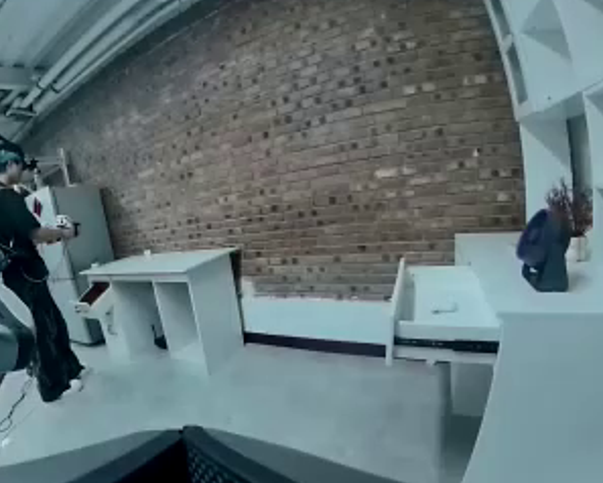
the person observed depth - 4 feet
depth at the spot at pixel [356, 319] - 7 feet
